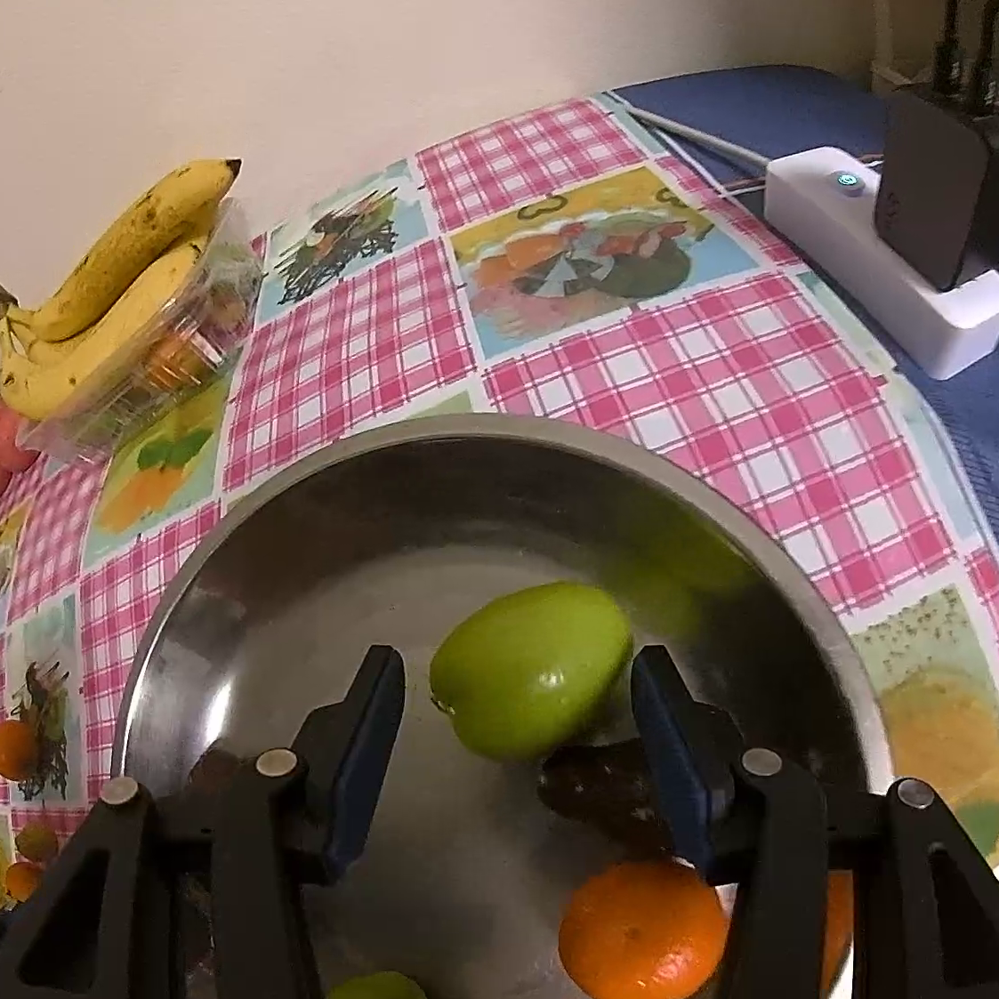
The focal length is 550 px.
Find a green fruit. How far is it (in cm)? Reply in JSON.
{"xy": [528, 680], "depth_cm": 11.2}
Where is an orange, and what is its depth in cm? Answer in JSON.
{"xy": [641, 935], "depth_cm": 8.8}
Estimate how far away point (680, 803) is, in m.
0.075
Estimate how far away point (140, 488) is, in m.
0.243
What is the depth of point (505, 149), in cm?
27.9
